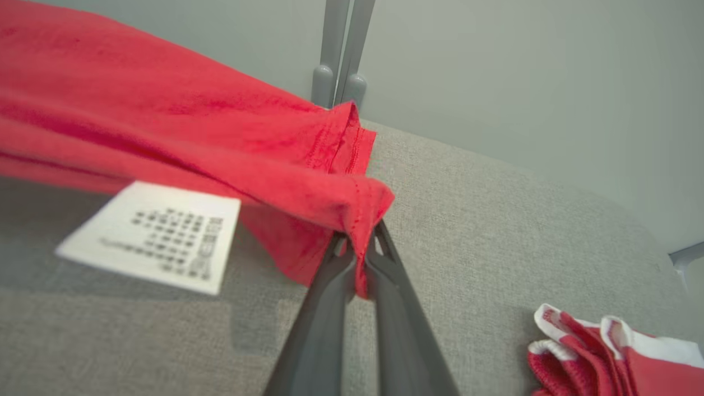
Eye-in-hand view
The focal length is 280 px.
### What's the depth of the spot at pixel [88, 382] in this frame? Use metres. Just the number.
0.126

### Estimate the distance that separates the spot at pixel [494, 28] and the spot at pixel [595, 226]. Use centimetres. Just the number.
32.7

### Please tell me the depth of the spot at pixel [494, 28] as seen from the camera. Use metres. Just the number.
0.422

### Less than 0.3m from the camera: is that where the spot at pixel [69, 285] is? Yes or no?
Yes.

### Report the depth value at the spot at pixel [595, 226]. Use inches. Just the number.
11.0

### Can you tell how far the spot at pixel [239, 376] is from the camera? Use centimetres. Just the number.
14.2

